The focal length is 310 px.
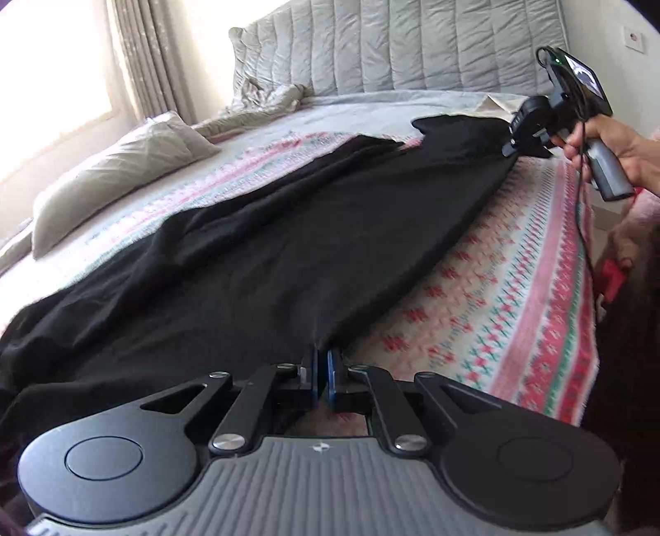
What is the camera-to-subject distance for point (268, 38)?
125.3cm

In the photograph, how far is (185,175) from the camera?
0.696 metres

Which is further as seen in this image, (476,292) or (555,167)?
(555,167)

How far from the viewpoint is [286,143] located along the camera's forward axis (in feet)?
2.297

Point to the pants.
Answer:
(256, 264)

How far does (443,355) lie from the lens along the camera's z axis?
0.165 meters

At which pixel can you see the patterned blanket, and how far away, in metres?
(516,288), 0.191 metres

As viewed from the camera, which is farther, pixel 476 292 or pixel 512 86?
pixel 512 86

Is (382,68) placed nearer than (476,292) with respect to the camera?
No

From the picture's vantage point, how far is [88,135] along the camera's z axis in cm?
161.2

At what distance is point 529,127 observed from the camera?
283 millimetres

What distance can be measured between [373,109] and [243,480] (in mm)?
1122

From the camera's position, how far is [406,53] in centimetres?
90.1

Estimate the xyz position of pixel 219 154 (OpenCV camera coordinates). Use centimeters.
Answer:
(-30.0, -37.4, 79.9)

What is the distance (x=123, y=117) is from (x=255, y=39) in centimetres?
127.1

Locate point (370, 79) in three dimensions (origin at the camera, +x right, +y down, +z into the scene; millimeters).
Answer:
(194, -840, 1053)

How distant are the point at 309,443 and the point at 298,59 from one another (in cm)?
161.5

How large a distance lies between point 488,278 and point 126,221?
611mm

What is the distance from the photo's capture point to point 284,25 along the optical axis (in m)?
1.160
